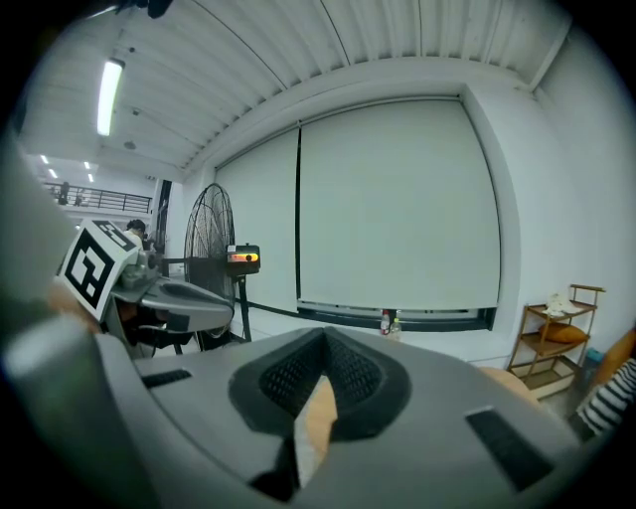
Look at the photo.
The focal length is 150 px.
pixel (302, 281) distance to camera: 1.4 meters
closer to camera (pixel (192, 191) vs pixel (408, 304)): Pixel (408, 304)
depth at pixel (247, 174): 1.8 meters
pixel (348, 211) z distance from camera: 1.2 meters
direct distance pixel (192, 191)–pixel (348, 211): 2.9 meters
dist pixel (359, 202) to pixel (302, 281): 0.9 meters
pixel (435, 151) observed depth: 0.9 meters
